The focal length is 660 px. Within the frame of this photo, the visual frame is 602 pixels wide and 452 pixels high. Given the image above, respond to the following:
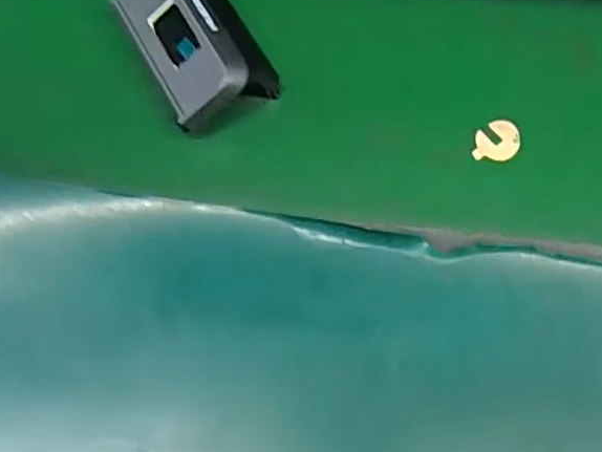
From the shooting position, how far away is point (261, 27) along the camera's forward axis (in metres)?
0.316

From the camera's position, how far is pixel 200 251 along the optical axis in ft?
0.803

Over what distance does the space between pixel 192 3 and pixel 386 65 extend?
9.5cm

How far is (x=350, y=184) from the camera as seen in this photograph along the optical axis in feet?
1.056

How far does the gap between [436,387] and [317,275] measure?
0.059 meters

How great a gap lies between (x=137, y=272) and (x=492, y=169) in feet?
0.570

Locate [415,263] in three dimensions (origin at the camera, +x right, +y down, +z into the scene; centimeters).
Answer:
(4.3, 1.4, 24.5)

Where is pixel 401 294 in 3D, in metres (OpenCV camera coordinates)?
(0.037, 0.025, 0.240)

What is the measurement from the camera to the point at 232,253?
0.800ft

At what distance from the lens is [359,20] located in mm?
322

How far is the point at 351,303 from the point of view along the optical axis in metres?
0.238

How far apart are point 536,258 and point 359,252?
65 millimetres

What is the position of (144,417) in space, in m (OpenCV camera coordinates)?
(-0.056, 0.068, 0.229)

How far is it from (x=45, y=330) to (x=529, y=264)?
0.181 metres

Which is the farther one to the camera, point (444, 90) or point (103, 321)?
point (444, 90)

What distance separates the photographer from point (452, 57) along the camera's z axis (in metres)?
0.319

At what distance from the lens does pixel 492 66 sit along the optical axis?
1.036ft

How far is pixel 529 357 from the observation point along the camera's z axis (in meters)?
0.231

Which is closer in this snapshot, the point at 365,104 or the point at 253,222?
the point at 253,222

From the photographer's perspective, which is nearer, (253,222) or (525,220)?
(253,222)

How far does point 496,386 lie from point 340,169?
13.4 centimetres
